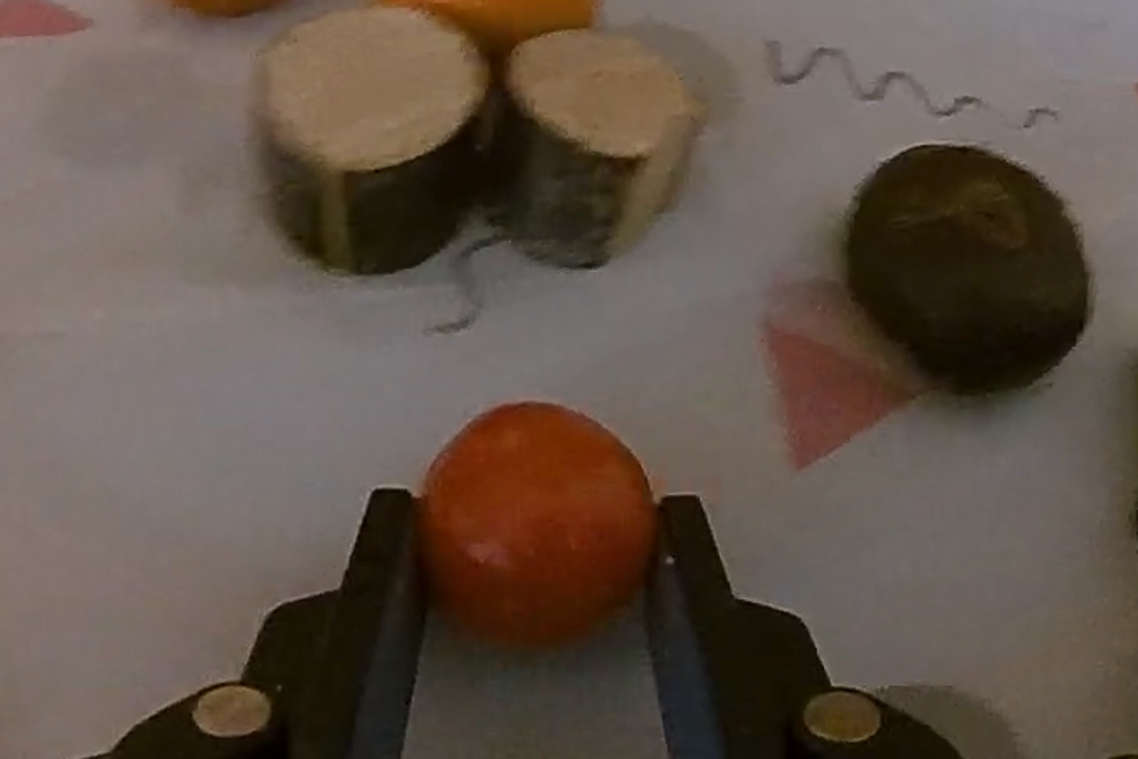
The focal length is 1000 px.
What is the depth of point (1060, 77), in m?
0.207
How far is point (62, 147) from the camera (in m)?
0.163
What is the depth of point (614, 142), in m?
0.146
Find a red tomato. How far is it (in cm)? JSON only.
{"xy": [534, 544], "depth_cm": 10.8}
